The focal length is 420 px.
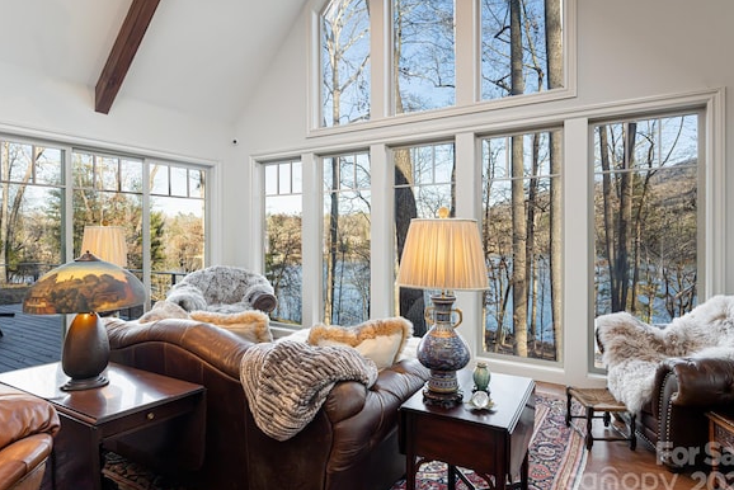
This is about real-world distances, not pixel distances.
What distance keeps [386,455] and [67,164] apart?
4.29m

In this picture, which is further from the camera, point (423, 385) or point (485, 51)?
point (485, 51)

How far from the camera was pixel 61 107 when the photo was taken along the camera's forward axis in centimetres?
421

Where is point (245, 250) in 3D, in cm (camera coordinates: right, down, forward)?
(-164, 8, 570)

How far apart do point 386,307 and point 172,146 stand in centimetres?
324

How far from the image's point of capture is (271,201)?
5678 millimetres

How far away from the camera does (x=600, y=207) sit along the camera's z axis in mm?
3624

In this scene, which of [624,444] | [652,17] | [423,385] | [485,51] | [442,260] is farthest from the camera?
[485,51]

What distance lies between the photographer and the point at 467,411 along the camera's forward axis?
5.40ft

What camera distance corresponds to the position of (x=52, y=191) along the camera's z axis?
4.22 meters

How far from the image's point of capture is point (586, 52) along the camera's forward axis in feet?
11.7

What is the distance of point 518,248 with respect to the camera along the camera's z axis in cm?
399

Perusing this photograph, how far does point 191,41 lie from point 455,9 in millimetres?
2921

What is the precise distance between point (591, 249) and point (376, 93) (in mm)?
2760

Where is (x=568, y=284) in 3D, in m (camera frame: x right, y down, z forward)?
(1.81, 0.36, 3.66)

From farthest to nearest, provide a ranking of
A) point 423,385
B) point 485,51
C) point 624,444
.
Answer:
point 485,51, point 624,444, point 423,385

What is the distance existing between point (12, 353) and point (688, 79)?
6296mm

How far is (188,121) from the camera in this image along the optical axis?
5310 millimetres

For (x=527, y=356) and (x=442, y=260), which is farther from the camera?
(x=527, y=356)

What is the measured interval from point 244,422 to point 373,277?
3020mm

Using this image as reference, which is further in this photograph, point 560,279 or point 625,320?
point 560,279

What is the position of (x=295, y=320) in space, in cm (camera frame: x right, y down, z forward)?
(-92, 98, 540)

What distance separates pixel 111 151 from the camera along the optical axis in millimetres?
4664
